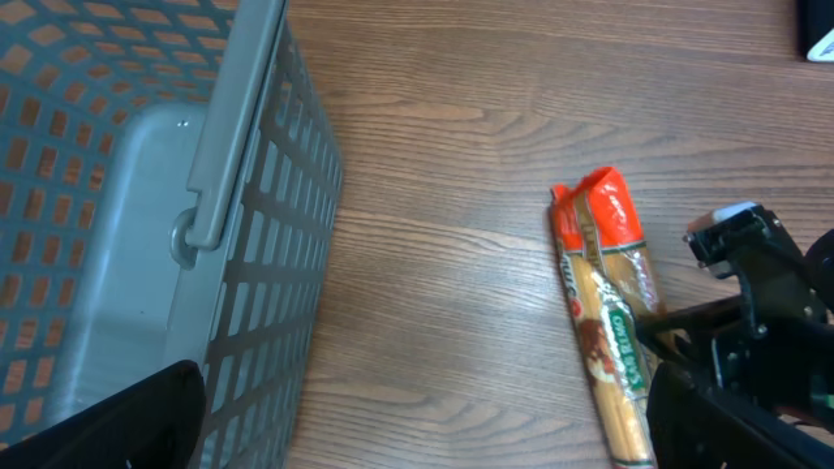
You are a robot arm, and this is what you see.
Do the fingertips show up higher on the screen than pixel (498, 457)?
yes
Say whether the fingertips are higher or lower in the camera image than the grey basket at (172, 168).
lower
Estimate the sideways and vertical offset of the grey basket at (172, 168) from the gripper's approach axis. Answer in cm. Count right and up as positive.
(-26.0, -5.9)
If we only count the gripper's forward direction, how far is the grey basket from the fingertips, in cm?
35.7
